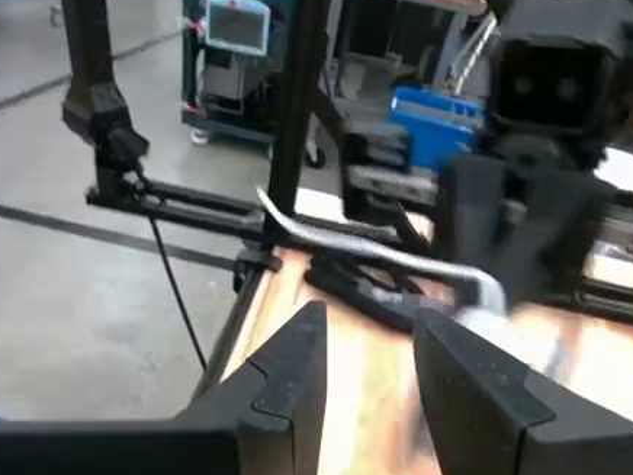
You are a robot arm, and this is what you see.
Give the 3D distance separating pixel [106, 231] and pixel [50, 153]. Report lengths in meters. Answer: about 0.747 meters
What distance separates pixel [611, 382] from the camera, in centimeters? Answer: about 55.9 centimeters
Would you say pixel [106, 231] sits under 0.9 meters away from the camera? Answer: no
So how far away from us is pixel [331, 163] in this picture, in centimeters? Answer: about 263.7 centimeters
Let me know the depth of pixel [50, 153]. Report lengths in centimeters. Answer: about 230.0 centimeters
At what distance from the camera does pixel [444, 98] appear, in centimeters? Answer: about 219.6 centimeters
